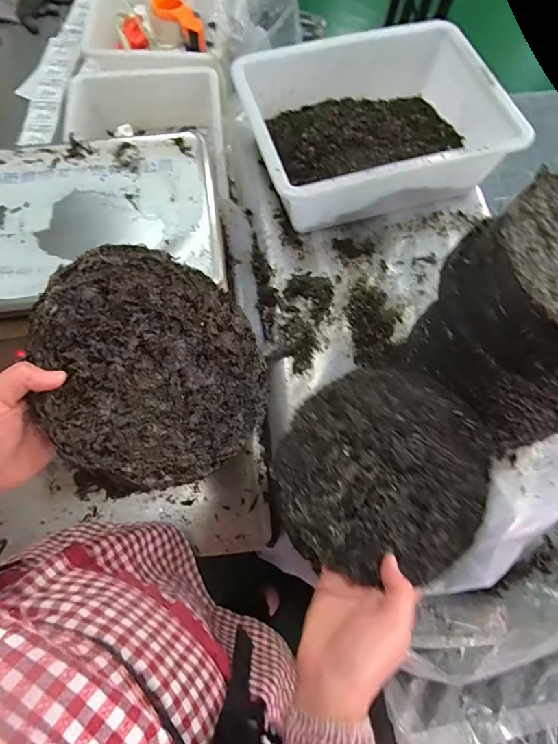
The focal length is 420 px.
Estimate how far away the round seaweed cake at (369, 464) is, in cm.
39.8
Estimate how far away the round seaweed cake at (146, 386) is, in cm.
36.7
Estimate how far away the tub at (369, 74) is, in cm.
64.5
